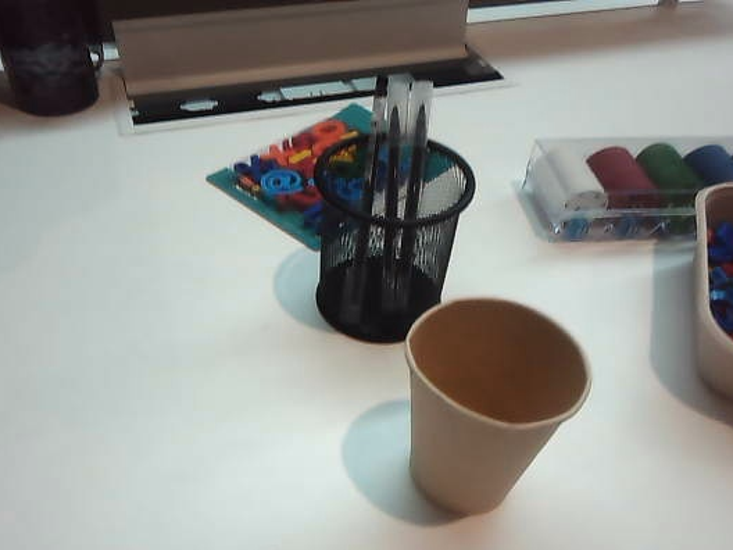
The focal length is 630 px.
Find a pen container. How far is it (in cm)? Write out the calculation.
Location: (399, 207)
Endpoints: (378, 340), (397, 154)
Span in the image = √((397 − 378)² + (340 − 154)²) = 187 px
True span ≈ 11.2 cm
Distance from the camera = focal length × true span / span in the image = 630 × 11.2 / 187 = 37.7 cm
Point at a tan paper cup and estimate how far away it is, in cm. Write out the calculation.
Location: (497, 374)
Endpoints: (411, 467), (540, 314)
Span in the image = √((540 − 411)² + (467 − 314)²) = 200 px
True span ≈ 9.8 cm
Distance from the camera = focal length × true span / span in the image = 630 × 9.8 / 200 = 30.9 cm
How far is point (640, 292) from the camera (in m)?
0.436
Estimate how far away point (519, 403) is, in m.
0.313
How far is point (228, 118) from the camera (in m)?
0.581
